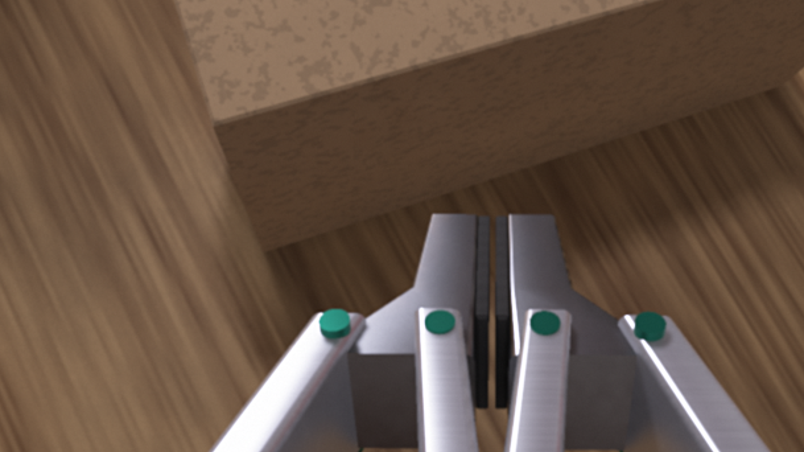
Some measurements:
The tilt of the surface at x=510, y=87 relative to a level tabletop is 90 degrees.
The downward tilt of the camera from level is 77 degrees.
